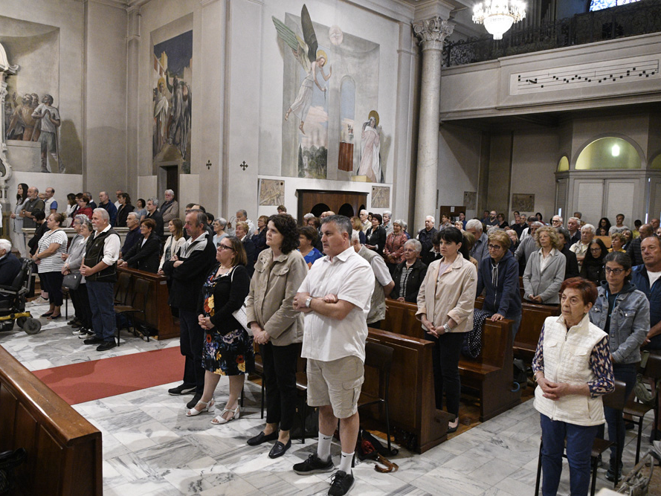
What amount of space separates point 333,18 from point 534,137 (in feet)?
24.1

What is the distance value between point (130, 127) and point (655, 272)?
41.9ft

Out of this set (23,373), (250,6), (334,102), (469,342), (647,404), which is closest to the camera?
(23,373)

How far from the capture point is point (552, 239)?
5904 millimetres

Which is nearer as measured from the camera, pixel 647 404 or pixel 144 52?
pixel 647 404

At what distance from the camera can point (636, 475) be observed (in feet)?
9.83

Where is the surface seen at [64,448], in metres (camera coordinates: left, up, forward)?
(1.13, -0.85, 2.32)

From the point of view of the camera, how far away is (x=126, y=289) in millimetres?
8028

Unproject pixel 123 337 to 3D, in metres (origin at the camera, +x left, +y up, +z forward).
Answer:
(2.80, -1.21, 7.39)

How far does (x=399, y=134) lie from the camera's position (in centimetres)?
1515

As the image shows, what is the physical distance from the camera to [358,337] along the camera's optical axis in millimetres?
3466

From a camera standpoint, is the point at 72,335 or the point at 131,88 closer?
the point at 72,335

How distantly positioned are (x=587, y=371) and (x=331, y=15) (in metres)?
12.1

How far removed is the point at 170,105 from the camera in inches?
509

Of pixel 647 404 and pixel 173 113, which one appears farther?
pixel 173 113

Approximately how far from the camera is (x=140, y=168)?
46.3 feet

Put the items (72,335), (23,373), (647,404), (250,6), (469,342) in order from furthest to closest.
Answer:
(250,6) → (72,335) → (469,342) → (647,404) → (23,373)

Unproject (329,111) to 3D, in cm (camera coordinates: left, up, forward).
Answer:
(4, 331, 1332)

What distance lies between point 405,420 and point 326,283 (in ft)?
5.16

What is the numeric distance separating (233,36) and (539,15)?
1057 cm

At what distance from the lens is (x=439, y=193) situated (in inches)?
659

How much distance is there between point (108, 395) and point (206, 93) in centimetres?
794

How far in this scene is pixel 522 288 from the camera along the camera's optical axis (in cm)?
764
